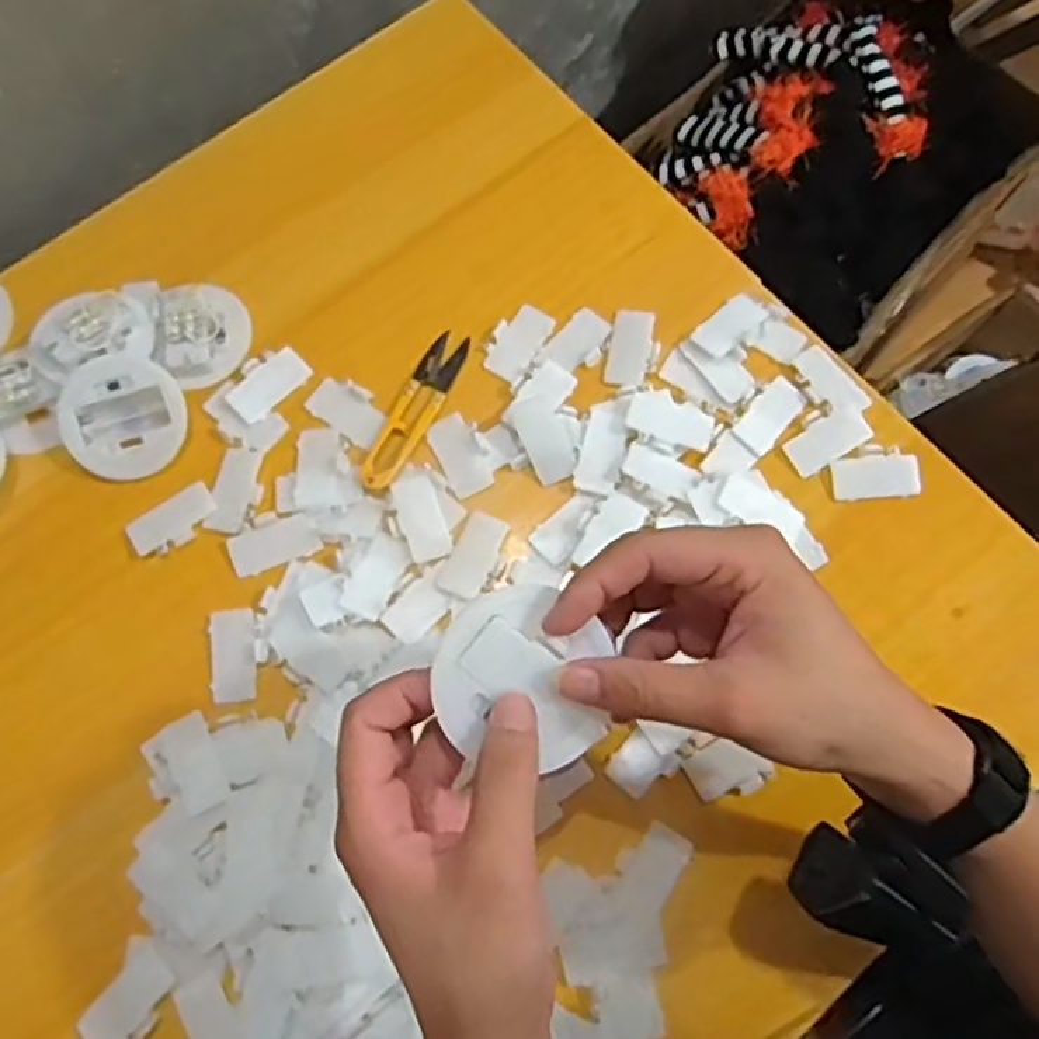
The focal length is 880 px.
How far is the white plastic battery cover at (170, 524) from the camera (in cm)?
48.1
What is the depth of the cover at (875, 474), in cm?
48.8
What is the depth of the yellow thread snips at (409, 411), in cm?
50.2
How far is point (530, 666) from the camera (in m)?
0.315
